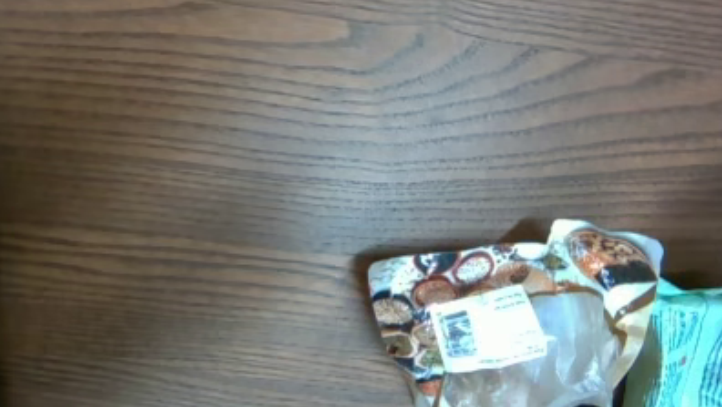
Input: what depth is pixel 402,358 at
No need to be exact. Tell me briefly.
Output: Pixel 402,358 has a depth from the camera of 12 in.
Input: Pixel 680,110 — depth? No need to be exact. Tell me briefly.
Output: In this image, the depth of pixel 680,110 is roughly 14 in.
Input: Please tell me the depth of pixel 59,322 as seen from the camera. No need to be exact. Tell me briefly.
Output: Looking through the camera, pixel 59,322 is about 12 in away.
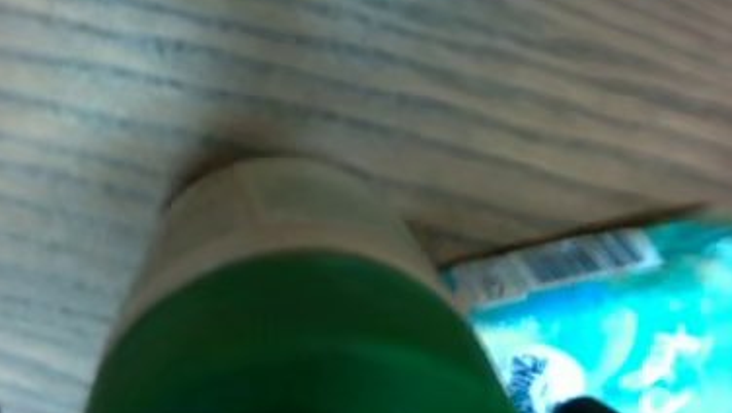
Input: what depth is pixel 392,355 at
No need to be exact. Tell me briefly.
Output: Pixel 392,355 has a depth from the camera of 3 in.
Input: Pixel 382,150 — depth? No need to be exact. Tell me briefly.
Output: In this image, the depth of pixel 382,150 is roughly 6 in.
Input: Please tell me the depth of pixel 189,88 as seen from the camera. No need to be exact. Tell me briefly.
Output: Looking through the camera, pixel 189,88 is about 6 in away.
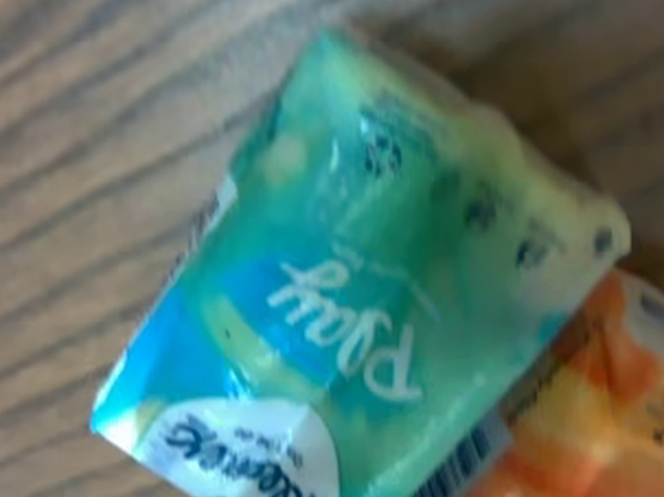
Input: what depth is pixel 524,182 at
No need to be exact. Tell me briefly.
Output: Pixel 524,182 has a depth from the camera of 3 in.
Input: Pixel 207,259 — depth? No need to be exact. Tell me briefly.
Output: In this image, the depth of pixel 207,259 is roughly 4 in.
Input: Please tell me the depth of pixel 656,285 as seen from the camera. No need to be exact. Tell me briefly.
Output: Looking through the camera, pixel 656,285 is about 5 in away.
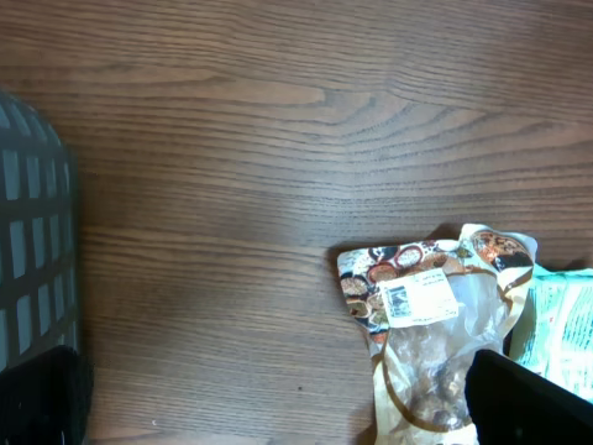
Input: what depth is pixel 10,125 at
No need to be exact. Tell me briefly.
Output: Pixel 10,125 has a depth from the camera of 7 in.
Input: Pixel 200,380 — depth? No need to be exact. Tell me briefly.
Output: In this image, the depth of pixel 200,380 is roughly 13 in.
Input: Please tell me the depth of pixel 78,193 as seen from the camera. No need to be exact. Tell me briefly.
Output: Looking through the camera, pixel 78,193 is about 11 in away.
